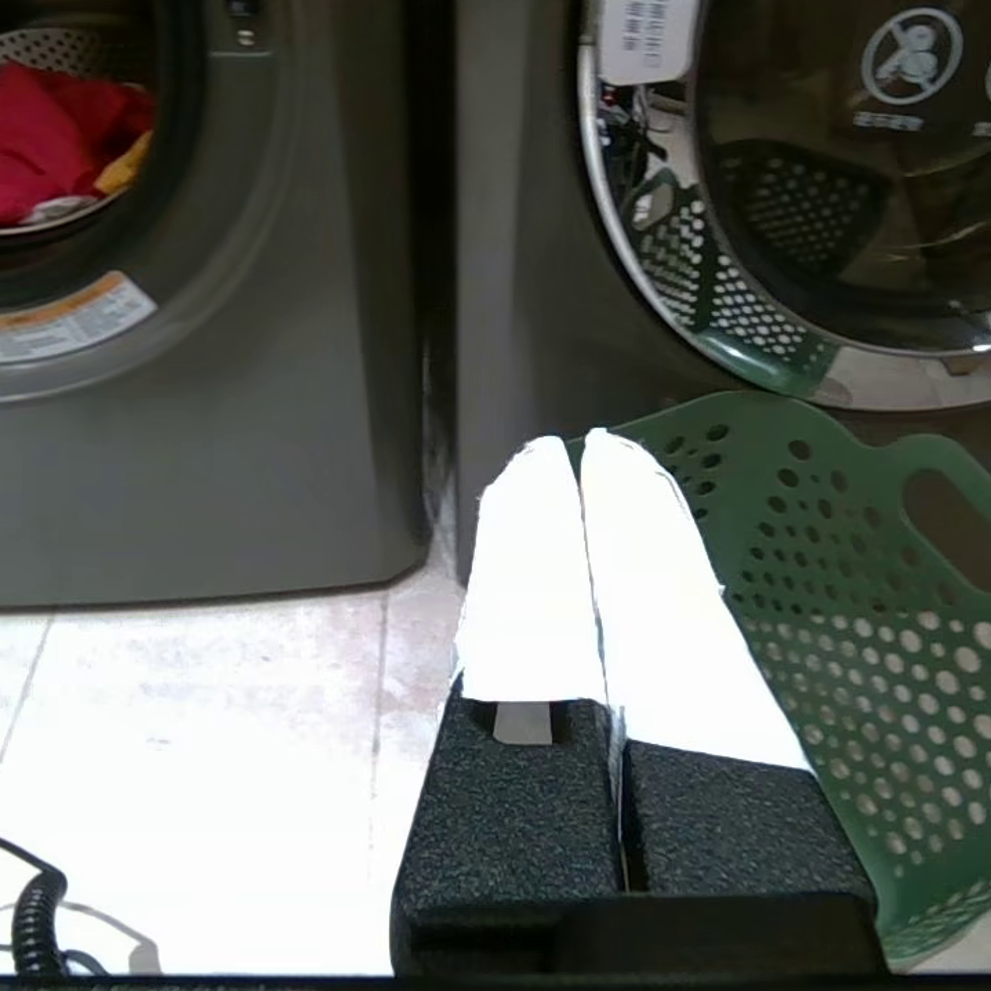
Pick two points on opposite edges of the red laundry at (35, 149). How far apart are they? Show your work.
True size ~ 11.5 cm
Edge pixels: (22, 217), (51, 72)
Size in pixels = sqrt((51 - 22)**2 + (217 - 72)**2) = 148 px
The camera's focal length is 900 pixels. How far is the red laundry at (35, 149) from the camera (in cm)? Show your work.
Depth = focal length * true size / size in pixels = 900 * 11.5 / 148 = 69.9 cm
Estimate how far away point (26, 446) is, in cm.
70.5
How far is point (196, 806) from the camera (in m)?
0.749
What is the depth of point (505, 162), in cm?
55.5
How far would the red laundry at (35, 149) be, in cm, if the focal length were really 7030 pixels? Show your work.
Depth = focal length * true size / size in pixels = 7030 * 11.5 / 148 = 546.2 cm
